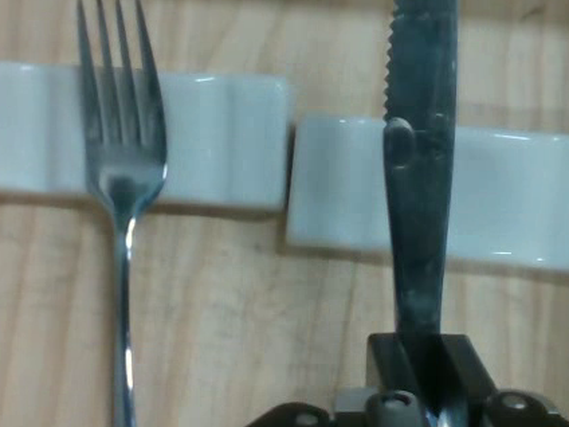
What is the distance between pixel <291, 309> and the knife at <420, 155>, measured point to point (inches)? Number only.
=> 5.0
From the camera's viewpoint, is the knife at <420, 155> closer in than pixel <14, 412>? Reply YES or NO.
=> YES.
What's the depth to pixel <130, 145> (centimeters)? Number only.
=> 27.7
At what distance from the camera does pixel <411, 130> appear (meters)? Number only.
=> 0.171
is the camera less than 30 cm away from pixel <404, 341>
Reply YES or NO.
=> YES.
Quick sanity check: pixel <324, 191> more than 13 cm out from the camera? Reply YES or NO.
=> YES.
